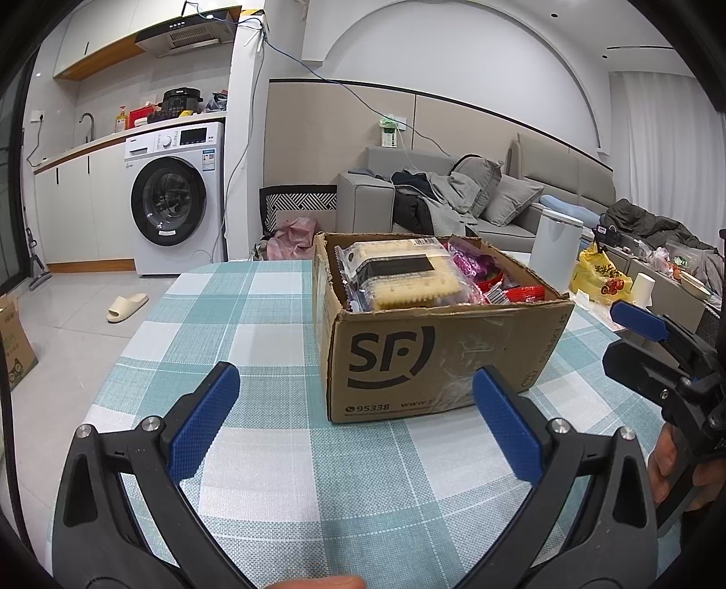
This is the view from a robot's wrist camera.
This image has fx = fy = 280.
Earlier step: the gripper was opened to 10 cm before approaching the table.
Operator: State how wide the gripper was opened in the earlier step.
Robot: 10 cm
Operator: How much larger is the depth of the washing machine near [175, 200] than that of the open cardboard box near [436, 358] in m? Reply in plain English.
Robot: By about 1.15 meters.
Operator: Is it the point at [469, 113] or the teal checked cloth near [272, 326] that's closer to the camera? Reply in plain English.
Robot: The teal checked cloth near [272, 326] is closest.
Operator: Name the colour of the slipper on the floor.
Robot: Pale yellow or cream
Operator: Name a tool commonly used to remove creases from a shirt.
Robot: An iron
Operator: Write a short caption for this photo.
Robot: An open box of packaged snacks sits on a checked tablecloth in a home.
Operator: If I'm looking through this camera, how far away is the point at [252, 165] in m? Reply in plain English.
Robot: Roughly 1.47 meters from the viewpoint.
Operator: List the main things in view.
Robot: A cardboard box of packaged food, a checked tablecloth, a washing machine, a sofa with cushions, a slipper and gripper jaws.
